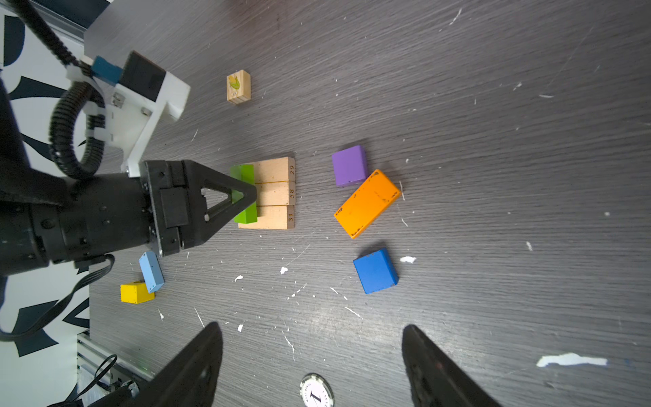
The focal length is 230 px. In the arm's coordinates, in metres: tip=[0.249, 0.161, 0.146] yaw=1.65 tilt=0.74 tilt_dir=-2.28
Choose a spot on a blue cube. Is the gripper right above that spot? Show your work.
Blue cube: at (376, 272)
Where the gripper would land: (385, 273)
Gap right in the image ≈ -0.008 m
Gap up in the image ≈ 0.001 m
Image right, in the arm's axes = (cos(yaw), sin(yaw)) = (cos(1.65), sin(1.65)) = (-0.079, 0.997)
Image up, in the arm's axes = (-sin(yaw), cos(yaw)) = (-0.997, -0.079)
Move = gap right × image right + gap up × image up = -0.008 × (-0.079, 0.997) + 0.001 × (-0.997, -0.079) = (0.000, -0.008) m
Goal = tip + move = (0.249, 0.161) + (0.000, -0.008) = (0.249, 0.153) m
Distance to move = √(0.000² + (-0.008)²) = 0.008 m
Lined up (within 0.02 m)? 0.008 < 0.02, so yes
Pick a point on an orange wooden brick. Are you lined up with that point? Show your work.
Orange wooden brick: at (376, 194)
Where the gripper would land: (385, 273)
Gap right in the image ≈ -0.007 m
Gap up in the image ≈ 0.064 m
Image right, in the arm's axes = (cos(yaw), sin(yaw)) = (cos(1.65), sin(1.65)) = (-0.079, 0.997)
Image up, in the arm's axes = (-sin(yaw), cos(yaw)) = (-0.997, -0.079)
Move = gap right × image right + gap up × image up = -0.007 × (-0.079, 0.997) + 0.064 × (-0.997, -0.079) = (-0.063, -0.012) m
Goal = tip + move = (0.249, 0.161) + (-0.063, -0.012) = (0.186, 0.149) m
Distance to move = √((-0.063)² + (-0.012)²) = 0.064 m
Lined up (within 0.02 m)? 0.064 ≥ 0.02, so no
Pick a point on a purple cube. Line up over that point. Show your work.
Purple cube: at (349, 160)
Where the gripper would land: (385, 273)
Gap right in the image ≈ -0.032 m
Gap up in the image ≈ 0.095 m
Image right, in the arm's axes = (cos(yaw), sin(yaw)) = (cos(1.65), sin(1.65)) = (-0.079, 0.997)
Image up, in the arm's axes = (-sin(yaw), cos(yaw)) = (-0.997, -0.079)
Move = gap right × image right + gap up × image up = -0.032 × (-0.079, 0.997) + 0.095 × (-0.997, -0.079) = (-0.092, -0.039) m
Goal = tip + move = (0.249, 0.161) + (-0.092, -0.039) = (0.157, 0.122) m
Distance to move = √((-0.092)² + (-0.039)²) = 0.100 m
Lined up before moving (within 0.02 m)? 0.100 ≥ 0.02, so no
